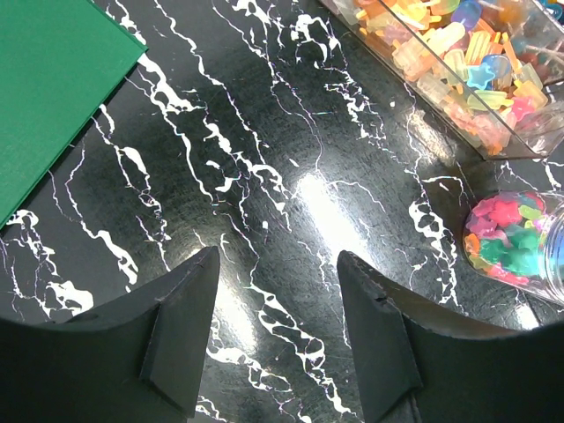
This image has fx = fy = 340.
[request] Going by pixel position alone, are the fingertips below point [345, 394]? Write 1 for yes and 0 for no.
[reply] 0.
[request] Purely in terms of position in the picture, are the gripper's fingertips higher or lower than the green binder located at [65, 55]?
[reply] The gripper's fingertips are lower in the picture.
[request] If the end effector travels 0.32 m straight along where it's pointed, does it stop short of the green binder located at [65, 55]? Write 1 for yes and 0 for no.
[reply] 0
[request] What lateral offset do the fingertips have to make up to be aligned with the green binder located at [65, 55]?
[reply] My estimate is 0.170 m to the left.
